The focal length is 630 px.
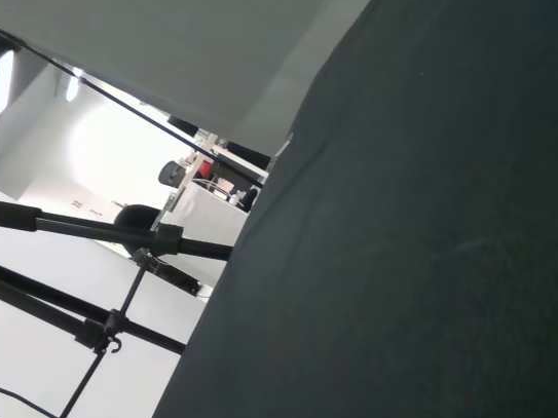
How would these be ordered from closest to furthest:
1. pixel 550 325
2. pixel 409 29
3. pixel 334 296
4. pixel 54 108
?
pixel 550 325, pixel 334 296, pixel 409 29, pixel 54 108

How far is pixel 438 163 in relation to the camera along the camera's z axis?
286 mm

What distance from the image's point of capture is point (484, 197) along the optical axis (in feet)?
0.746

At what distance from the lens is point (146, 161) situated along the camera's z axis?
21.584 ft

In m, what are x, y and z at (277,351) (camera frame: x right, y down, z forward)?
(-0.001, 0.081, 0.354)

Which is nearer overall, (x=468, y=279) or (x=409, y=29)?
(x=468, y=279)

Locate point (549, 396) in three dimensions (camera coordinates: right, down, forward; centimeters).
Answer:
(6.1, 4.3, 14.5)

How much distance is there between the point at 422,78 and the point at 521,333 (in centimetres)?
24.7

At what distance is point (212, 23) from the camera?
182.4 centimetres

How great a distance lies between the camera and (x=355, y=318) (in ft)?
0.906

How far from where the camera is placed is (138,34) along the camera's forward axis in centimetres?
187.6

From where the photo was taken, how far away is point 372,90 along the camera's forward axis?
0.500 meters

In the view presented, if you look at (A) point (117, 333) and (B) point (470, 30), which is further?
(A) point (117, 333)

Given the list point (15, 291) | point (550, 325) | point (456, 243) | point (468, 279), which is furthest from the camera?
point (15, 291)

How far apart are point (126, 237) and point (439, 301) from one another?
2.024 feet

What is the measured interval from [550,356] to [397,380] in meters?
0.069

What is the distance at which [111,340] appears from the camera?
33.31 inches

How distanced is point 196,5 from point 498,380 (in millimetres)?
1745

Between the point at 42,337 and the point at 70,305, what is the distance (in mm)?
1111

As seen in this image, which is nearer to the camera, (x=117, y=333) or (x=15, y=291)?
(x=15, y=291)

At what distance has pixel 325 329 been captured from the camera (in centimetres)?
30.3

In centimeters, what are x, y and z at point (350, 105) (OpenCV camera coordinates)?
(6.3, -9.1, 54.8)

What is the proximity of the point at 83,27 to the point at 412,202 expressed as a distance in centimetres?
177.8
